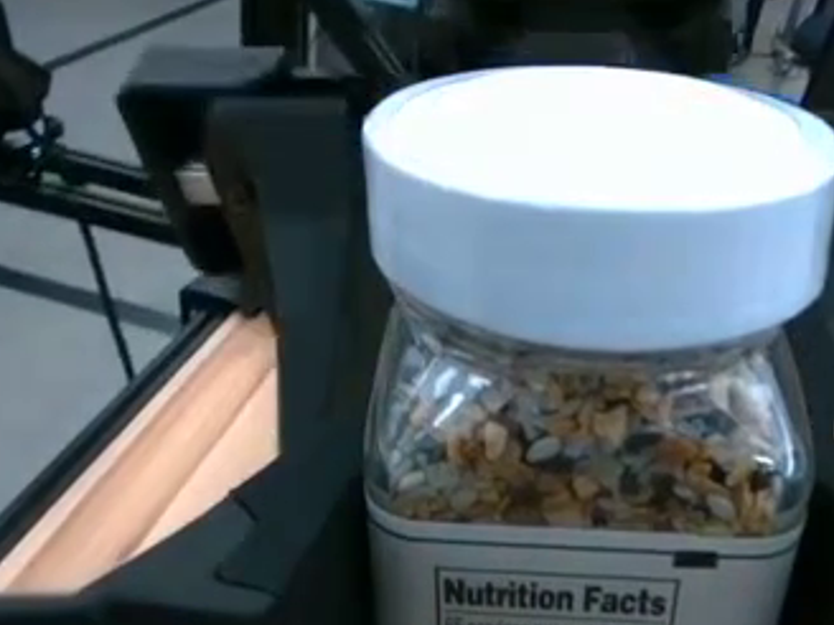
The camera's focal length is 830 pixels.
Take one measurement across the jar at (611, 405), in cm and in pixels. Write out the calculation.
True size ~ 4.1 cm
Opposite edges: (372, 405), (799, 405)
Size in pixels = 799 - 372 = 427 px
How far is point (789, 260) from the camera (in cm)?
6.8
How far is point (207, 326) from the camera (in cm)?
56.6
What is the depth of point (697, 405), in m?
0.073
